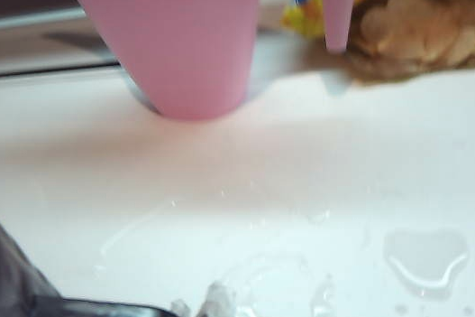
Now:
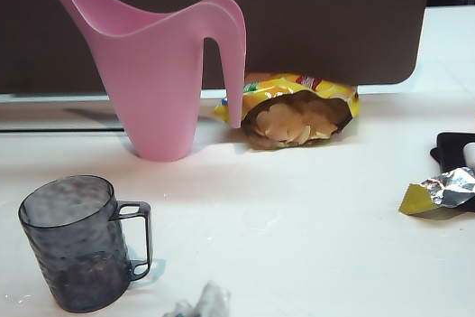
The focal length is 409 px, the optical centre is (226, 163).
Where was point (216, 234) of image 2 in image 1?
[339, 307]
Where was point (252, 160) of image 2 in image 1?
[365, 106]
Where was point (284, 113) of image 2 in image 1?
[415, 8]
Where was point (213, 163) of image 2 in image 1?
[290, 118]
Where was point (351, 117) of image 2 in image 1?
out of view
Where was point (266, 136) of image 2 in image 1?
[379, 55]
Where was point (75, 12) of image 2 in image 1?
out of view
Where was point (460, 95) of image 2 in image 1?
out of view
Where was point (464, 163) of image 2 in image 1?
out of view
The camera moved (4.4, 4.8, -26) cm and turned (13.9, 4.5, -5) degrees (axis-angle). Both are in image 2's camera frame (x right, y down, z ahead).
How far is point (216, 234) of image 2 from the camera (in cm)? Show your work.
Match in image 1: (339, 307)
Lens distortion: small
Corrected for the turn = (339, 307) rotated by (-13.9, -4.5, 5) degrees = (298, 437)
Shift in y = 437 − 234 = 203 px
Pixels from centre = 437 − 163 = 274 px
Depth = (focal length × move down − pixels from centre × move ahead) ÷ shift = (409 × 4.8 − 274 × (-26)) ÷ 203 = (1963.2 − (-7124)) ÷ 203 = 9087.2 ÷ 203 = 44.8 cm
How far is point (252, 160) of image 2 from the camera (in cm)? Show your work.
Match in image 1: (365, 106)
Lens distortion: small
Corrected for the turn = (365, 106) rotated by (-13.9, -4.5, 5) degrees = (330, 217)
Shift in x = 330 − 252 = 78 px
Pixels from centre = 330 − 226 = 104 px
Depth = (focal length × move right − pixels from centre × move ahead) ÷ shift = (409 × 4.4 − 104 × (-26)) ÷ 78 = (1799.6 − (-2704)) ÷ 78 = 4503.6 ÷ 78 = 57.7 cm
